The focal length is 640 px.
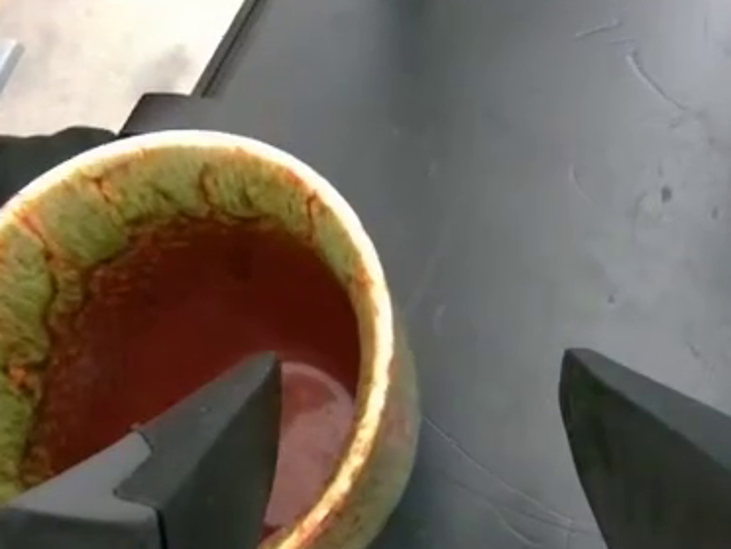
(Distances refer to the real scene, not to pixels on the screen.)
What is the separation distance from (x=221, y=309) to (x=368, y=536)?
85 millimetres

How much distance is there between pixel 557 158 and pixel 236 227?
14.4 cm

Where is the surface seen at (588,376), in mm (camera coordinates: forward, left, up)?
(94, -33, -15)

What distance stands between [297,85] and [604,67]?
0.433 ft

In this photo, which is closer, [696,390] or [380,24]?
[696,390]

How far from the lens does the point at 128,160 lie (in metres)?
0.135

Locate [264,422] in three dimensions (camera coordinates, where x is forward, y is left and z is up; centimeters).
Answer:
(9.0, 1.4, -2.1)

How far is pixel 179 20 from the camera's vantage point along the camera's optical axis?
1.625m

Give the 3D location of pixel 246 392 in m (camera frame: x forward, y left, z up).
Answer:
(0.085, 0.016, -0.016)

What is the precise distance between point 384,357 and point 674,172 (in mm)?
179

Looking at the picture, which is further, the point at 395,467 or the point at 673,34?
the point at 673,34

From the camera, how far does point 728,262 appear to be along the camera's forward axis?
0.217 m

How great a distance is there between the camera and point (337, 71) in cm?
28.7

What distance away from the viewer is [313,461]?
0.203 m

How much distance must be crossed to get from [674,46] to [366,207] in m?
0.142

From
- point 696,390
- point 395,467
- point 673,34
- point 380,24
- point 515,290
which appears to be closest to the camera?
point 395,467

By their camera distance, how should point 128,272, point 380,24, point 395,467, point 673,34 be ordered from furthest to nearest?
1. point 380,24
2. point 673,34
3. point 128,272
4. point 395,467

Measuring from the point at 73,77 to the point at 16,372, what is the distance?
1.704 metres

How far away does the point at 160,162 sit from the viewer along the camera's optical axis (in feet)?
0.446

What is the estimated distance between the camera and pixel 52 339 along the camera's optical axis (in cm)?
15.3

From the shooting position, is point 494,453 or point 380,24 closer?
point 494,453

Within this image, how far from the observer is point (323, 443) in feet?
0.670

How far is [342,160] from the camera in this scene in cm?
26.6
